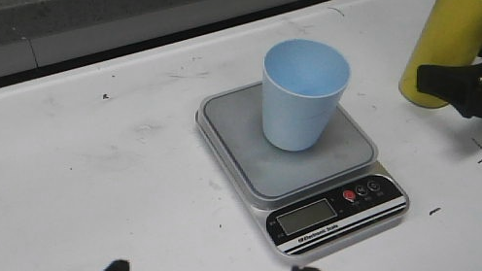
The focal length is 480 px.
[request] If I nudge the cup near x=304, y=72 away from the bottle near x=470, y=2, which way does it travel in the photo, right or left?
[reply] Left
[request] Assuming x increases rightward, does the bottle near x=470, y=2 have a smaller x-coordinate than the image's centre pixel?
[reply] No
